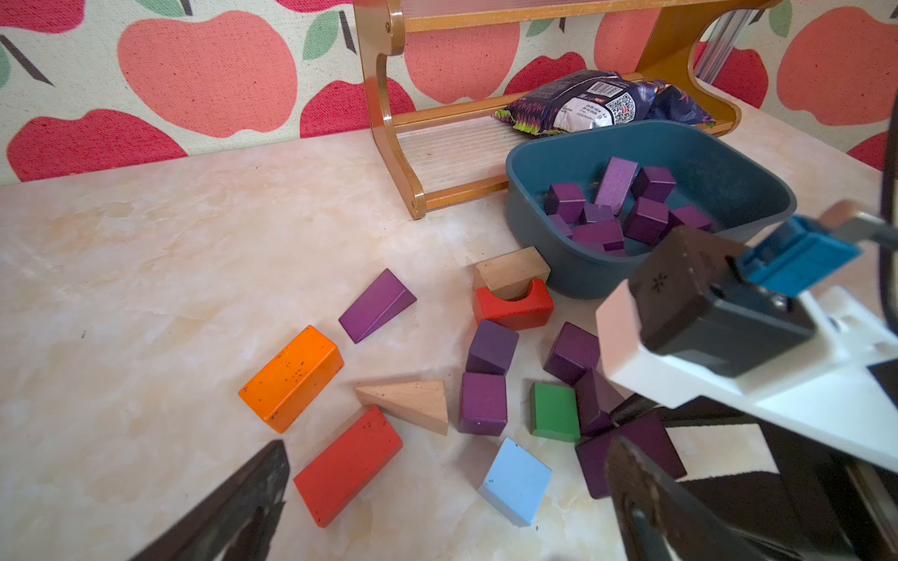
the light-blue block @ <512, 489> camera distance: 172 millimeters.
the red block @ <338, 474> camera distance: 188 millimeters.
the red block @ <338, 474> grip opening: 31 millimeters.
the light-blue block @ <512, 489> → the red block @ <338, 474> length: 102 millimeters.
